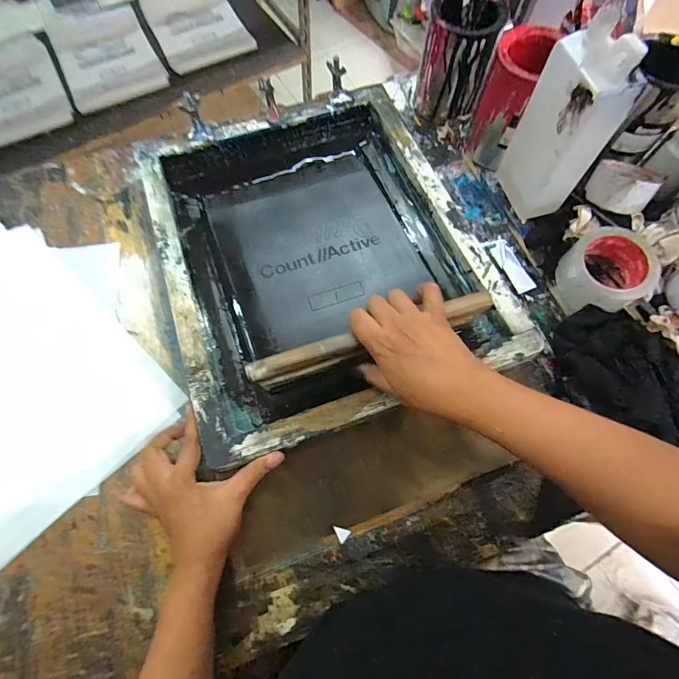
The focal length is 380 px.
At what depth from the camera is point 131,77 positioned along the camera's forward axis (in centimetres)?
122.6

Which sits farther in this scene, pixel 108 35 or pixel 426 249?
pixel 108 35

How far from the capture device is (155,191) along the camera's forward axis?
554 mm

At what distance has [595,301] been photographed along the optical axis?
47.4cm

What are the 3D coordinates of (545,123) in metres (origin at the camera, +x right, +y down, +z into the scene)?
(0.253, -0.265, 0.462)

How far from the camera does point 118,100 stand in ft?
3.90

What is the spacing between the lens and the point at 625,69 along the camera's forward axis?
0.37 meters

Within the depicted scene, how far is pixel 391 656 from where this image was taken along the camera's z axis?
37.4cm

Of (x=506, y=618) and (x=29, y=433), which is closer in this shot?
(x=506, y=618)

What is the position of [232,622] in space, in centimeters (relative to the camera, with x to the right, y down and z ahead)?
(-11.1, 29.4, 39.1)

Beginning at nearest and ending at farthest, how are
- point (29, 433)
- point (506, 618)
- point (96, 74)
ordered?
point (506, 618) < point (29, 433) < point (96, 74)

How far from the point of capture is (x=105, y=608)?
0.40 meters

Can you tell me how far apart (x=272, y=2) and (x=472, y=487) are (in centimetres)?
153.7

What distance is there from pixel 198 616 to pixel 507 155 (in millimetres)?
678

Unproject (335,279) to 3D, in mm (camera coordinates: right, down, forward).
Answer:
(-6, -83, 525)

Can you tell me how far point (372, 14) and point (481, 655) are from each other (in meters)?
2.82

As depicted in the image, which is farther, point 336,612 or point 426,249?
point 426,249

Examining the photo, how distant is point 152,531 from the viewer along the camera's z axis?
1.394 ft

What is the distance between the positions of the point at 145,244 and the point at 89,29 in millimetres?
1261

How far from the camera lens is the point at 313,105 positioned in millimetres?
632

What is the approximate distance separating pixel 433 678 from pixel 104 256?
0.66m

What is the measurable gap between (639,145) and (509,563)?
592mm

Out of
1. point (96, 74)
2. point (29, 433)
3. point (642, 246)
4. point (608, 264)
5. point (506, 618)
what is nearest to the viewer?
point (506, 618)
